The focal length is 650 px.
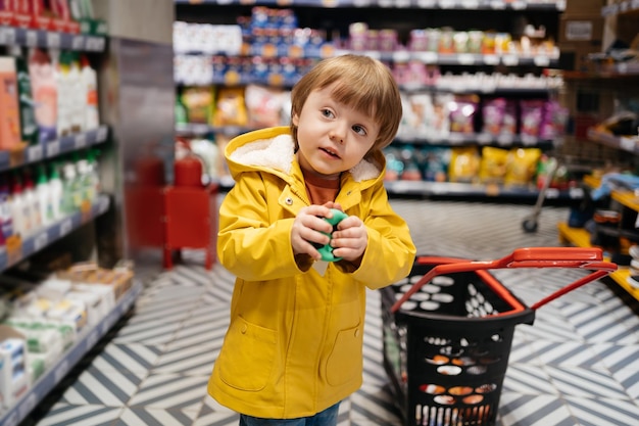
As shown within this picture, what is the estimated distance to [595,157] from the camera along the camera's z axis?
4.86 meters

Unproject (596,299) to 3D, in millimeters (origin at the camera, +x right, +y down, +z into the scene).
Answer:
(1608, 503, 3754)

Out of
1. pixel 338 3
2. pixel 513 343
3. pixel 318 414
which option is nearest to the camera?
pixel 318 414

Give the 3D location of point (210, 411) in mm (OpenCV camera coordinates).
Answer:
(-404, 735, 2402)

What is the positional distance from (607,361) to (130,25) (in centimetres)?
293

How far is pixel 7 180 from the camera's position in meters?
2.59

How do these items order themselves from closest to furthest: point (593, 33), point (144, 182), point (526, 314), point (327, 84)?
1. point (327, 84)
2. point (526, 314)
3. point (144, 182)
4. point (593, 33)

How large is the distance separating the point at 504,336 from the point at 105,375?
64.3 inches

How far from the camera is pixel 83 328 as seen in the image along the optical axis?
2744 millimetres

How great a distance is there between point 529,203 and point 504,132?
0.78m

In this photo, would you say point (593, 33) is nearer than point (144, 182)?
No

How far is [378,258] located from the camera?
4.33 ft

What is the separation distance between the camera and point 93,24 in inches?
124

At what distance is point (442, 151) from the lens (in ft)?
21.4

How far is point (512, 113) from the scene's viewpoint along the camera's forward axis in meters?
6.48

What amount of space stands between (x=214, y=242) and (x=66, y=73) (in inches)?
64.7

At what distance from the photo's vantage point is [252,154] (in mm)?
1457

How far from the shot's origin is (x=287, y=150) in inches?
57.4

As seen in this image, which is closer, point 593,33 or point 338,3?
point 593,33

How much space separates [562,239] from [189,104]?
3794 millimetres

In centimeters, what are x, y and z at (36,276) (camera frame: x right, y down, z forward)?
(-131, 29, 300)

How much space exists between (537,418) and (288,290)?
1.43 m

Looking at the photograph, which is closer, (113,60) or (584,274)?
(113,60)
